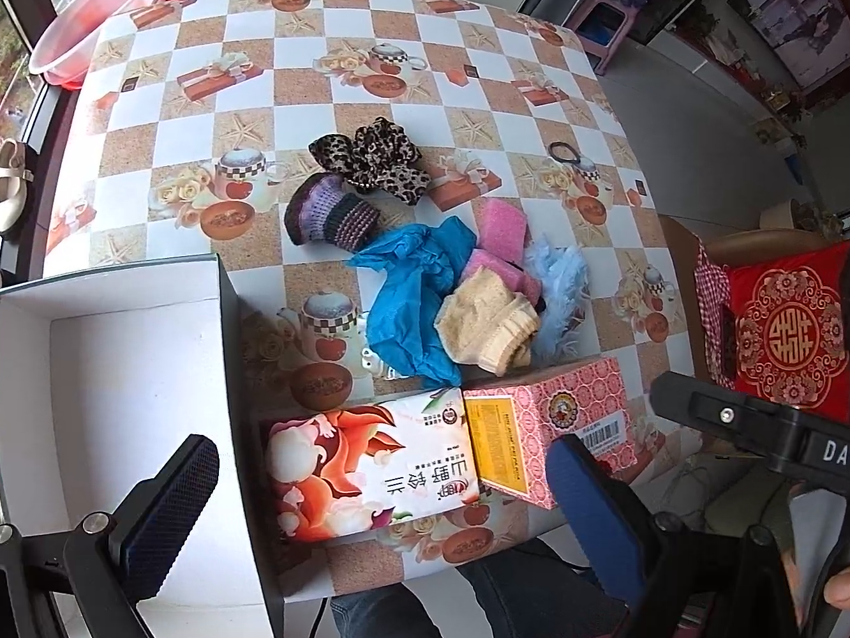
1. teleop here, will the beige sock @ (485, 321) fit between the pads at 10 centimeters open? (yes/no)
Yes.
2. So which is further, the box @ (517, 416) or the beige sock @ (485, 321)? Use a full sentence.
Of the box @ (517, 416) and the beige sock @ (485, 321), the more remote from the camera is the beige sock.
